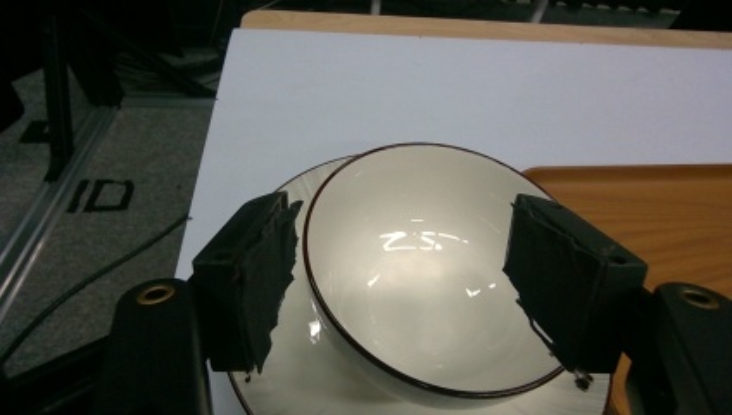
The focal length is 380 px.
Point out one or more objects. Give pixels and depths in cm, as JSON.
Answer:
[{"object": "floor", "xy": [97, 197], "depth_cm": 101.3}, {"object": "plate", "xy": [297, 184], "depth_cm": 21.3}, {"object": "bowl", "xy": [423, 267], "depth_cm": 19.9}]

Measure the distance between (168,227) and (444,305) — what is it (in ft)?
3.133

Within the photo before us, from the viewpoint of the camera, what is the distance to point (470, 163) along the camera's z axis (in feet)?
0.582

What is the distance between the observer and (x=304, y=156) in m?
0.273

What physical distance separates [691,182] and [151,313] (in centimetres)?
37.3

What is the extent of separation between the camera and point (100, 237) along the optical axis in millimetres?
935

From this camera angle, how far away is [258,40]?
0.374m

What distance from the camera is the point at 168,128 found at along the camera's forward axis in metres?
1.213

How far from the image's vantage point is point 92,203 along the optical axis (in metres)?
1.001

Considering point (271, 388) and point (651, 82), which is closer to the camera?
point (271, 388)

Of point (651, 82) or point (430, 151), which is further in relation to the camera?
point (651, 82)

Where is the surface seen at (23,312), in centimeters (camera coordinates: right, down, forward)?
(-73.9, 22.4, 80.3)

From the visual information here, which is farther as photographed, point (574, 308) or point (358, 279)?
point (358, 279)

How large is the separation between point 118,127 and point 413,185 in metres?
1.328

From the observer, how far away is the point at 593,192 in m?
0.273

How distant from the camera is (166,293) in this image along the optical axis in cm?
6.7

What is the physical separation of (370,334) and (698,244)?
235 mm

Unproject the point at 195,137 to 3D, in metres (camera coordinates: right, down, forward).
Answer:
(-0.545, -0.225, 1.196)
